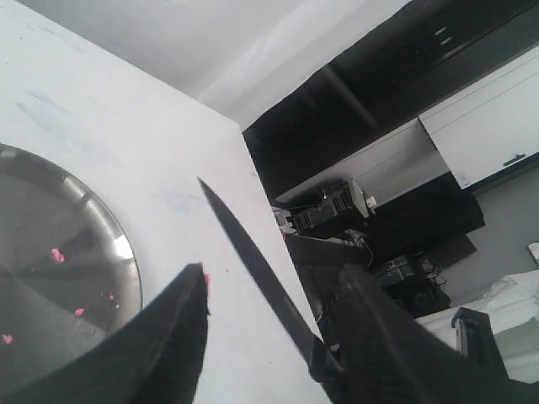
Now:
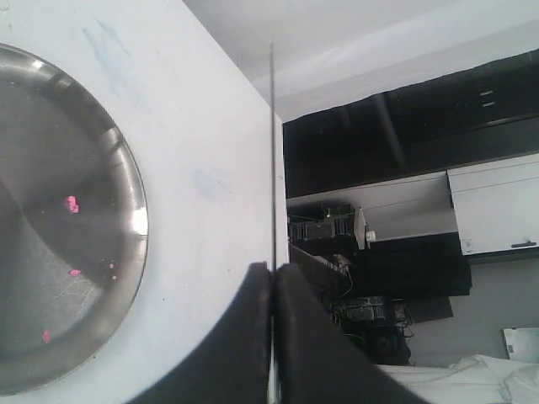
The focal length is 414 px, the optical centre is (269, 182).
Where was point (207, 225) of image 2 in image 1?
[193, 237]
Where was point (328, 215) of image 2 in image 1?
[325, 197]
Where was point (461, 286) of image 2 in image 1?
[473, 219]
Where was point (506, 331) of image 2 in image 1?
[531, 246]
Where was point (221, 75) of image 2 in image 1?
[164, 101]
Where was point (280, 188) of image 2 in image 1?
[254, 184]
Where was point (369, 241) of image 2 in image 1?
[371, 207]
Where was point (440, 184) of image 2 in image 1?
[417, 131]
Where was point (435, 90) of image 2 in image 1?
[380, 46]
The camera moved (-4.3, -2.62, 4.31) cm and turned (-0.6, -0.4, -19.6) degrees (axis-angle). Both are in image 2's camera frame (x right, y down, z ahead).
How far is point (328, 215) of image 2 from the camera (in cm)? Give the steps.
In image 1: (325, 197)
Lens distortion: small
Without the rotation = (325, 197) rotated by (0.6, 0.4, 19.6) degrees = (320, 211)
Parallax in x = 320 − 328 = -8 px, too small to triangulate
Estimated depth ≈ 251.5 cm
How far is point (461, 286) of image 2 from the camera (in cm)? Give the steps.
In image 1: (473, 219)
Lens distortion: small
Without the rotation = (473, 219) rotated by (0.6, 0.4, 19.6) degrees = (453, 282)
Parallax in x = 453 − 461 = -8 px, too small to triangulate
Estimated depth ≈ 325.0 cm
